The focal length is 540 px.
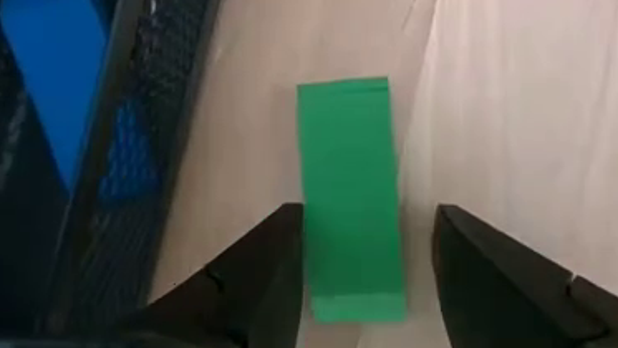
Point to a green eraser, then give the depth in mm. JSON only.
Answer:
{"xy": [348, 199], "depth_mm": 113}

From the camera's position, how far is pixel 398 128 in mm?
120

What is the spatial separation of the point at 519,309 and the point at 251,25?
87mm

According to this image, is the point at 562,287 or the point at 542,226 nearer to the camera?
the point at 562,287

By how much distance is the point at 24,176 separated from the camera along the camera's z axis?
4.79 inches

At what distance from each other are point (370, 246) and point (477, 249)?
0.102 ft

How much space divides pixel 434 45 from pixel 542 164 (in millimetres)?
35

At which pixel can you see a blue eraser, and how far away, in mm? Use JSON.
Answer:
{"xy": [77, 67], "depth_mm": 115}

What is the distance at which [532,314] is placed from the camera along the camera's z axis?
0.220 ft

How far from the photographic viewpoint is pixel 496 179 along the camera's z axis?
11.5 cm

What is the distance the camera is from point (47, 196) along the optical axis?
121mm

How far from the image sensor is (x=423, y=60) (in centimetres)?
12.0

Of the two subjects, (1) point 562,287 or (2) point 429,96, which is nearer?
(1) point 562,287

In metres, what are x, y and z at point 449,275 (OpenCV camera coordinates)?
(0.024, 0.018, 0.094)

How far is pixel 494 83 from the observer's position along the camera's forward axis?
0.117 m

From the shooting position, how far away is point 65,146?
0.384 ft

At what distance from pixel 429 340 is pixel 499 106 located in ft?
0.172

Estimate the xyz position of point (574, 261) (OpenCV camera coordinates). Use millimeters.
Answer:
(55, 18, 112)
